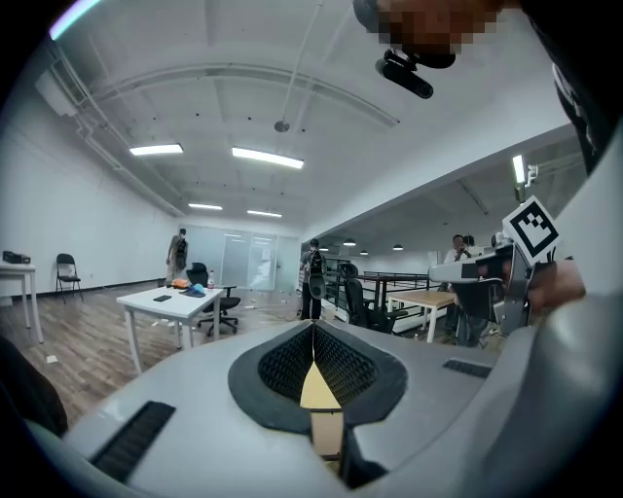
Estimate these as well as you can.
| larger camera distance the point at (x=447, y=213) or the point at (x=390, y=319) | the point at (x=447, y=213) |
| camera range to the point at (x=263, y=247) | 5.53 metres |
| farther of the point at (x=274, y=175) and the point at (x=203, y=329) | the point at (x=274, y=175) |
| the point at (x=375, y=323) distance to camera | 1.21 metres |
